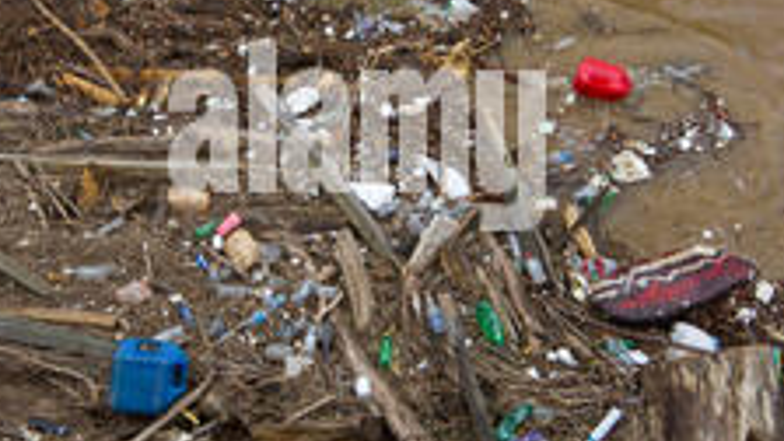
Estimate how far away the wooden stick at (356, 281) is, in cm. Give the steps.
Edge pixels: (341, 229), (369, 331)
Real size ~ 34.4 cm
Size in pixels = sqrt((369 - 341)**2 + (331 - 229)**2) = 106 px
Focal length ~ 1290 px
Depth = focal length * real size / size in pixels = 1290 * 34.4 / 106 = 418.6 cm
